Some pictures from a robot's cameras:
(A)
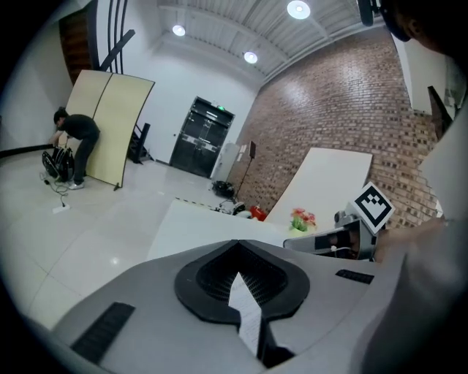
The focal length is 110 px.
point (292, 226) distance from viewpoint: 570 mm
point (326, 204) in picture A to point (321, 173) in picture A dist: 430 mm
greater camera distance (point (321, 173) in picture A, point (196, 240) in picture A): Point (321, 173) in picture A
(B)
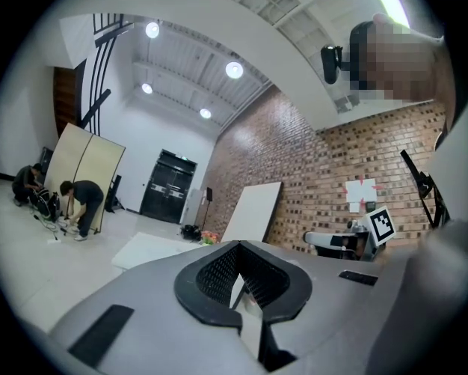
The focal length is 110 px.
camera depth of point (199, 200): 4892 mm
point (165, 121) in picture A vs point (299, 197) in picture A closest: Point (299, 197) in picture A
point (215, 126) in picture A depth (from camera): 4632 mm
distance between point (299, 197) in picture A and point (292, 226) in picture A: 873 mm
